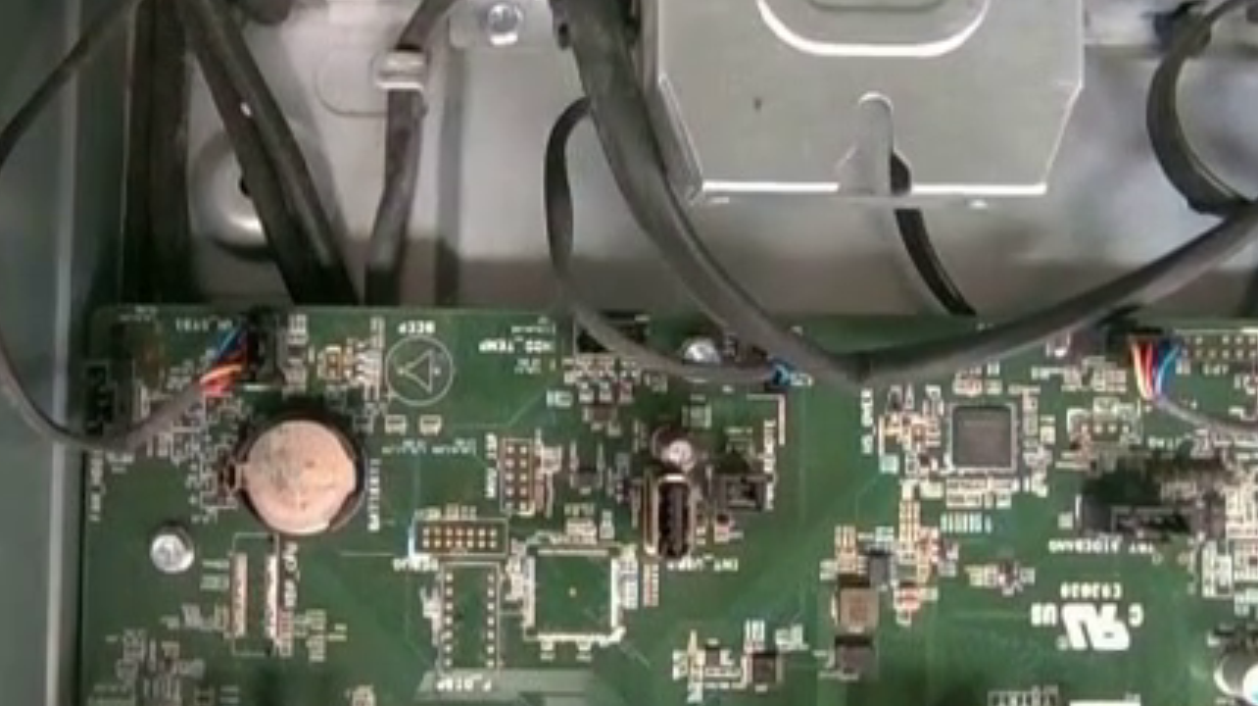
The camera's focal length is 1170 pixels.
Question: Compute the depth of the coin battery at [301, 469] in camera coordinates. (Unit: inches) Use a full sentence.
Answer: The distance between the lens and the coin battery at [301, 469] is 8.0 in.

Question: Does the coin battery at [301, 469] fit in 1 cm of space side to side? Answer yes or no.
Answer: no

